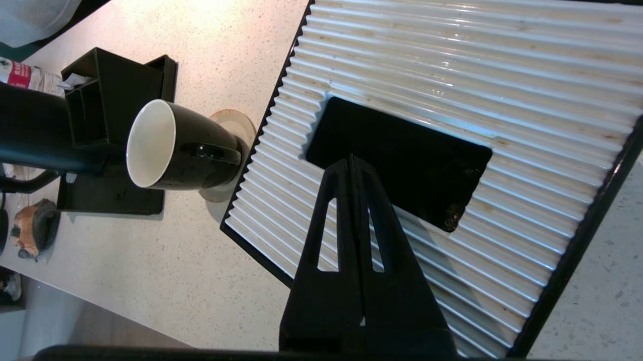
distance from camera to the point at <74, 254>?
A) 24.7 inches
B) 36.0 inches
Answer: A)
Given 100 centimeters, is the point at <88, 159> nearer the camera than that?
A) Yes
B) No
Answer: A)
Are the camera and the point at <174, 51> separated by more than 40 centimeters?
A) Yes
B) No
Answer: A)
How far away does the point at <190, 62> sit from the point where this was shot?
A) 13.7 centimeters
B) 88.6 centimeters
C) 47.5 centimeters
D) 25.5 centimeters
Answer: C)
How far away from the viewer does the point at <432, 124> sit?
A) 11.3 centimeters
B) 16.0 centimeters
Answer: A)
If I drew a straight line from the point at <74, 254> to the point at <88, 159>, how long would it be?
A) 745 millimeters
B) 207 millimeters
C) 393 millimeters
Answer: B)
